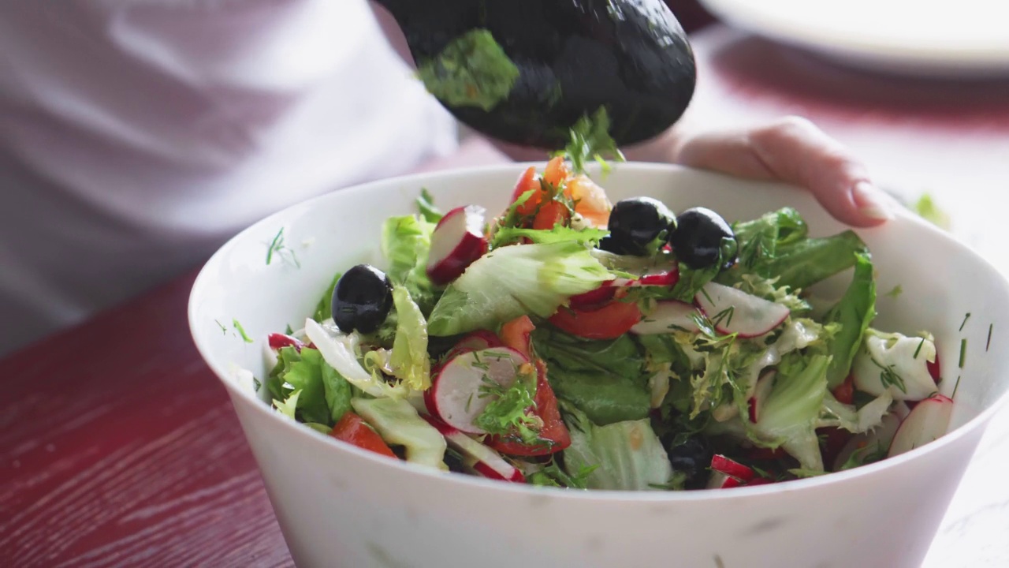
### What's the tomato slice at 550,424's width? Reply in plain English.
Measured across, the tomato slice at 550,424 comes to 2.8 cm.

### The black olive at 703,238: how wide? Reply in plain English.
The black olive at 703,238 has a width of 1.9 cm.

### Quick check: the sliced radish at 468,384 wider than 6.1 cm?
no

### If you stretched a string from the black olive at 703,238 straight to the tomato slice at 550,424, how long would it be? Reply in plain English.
The segment joining the black olive at 703,238 and the tomato slice at 550,424 has a length of 8.0 cm.

